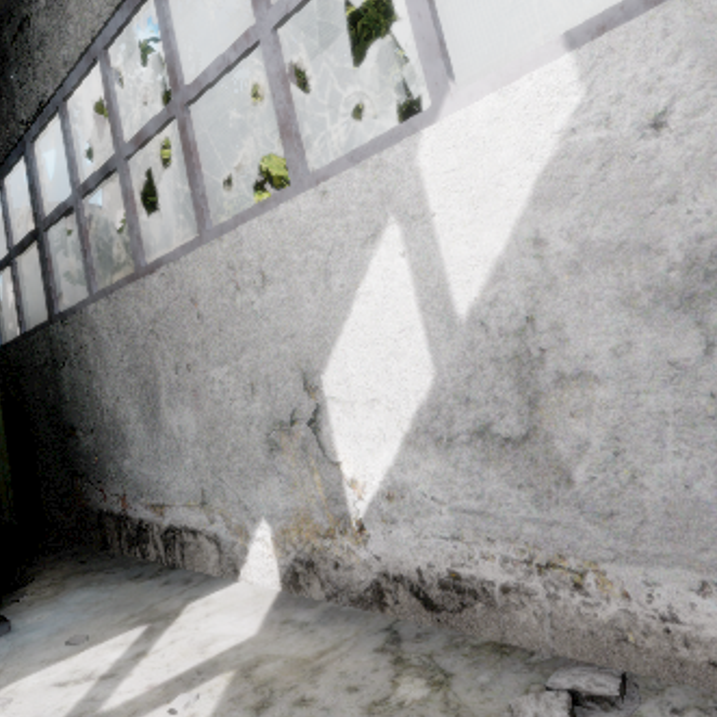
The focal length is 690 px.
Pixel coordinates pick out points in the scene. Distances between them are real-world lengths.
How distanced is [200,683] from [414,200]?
2860 millimetres

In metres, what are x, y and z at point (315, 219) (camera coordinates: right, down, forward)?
(-0.28, -0.89, 4.30)

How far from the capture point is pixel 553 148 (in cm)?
301

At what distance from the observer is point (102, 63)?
20.8ft

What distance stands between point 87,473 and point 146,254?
2981 mm

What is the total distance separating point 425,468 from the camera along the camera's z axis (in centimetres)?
400

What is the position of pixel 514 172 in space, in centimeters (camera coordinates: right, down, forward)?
(72, -88, 318)

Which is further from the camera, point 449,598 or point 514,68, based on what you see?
point 449,598

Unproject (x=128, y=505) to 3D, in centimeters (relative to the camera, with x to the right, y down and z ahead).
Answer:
(-234, 142, 726)

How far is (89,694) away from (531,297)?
3328mm

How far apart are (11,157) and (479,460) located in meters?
8.08

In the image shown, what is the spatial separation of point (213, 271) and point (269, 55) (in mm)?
1736

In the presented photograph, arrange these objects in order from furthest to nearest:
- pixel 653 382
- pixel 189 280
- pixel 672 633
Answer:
pixel 189 280 → pixel 672 633 → pixel 653 382

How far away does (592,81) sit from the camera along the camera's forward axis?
2812 mm

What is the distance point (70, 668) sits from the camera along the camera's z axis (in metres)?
4.71

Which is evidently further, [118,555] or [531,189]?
[118,555]

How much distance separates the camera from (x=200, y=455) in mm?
5945

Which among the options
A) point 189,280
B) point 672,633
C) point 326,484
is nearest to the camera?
point 672,633

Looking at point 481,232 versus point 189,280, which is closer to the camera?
point 481,232

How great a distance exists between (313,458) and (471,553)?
1.30m

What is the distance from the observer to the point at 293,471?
16.3 ft

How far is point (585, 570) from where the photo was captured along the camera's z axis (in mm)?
3373

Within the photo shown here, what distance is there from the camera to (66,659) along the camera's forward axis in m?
4.88
